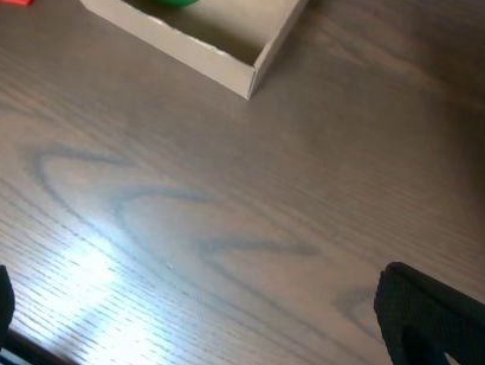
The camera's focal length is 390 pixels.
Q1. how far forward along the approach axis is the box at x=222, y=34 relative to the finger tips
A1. 32.2 cm

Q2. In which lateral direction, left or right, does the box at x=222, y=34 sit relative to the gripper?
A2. right

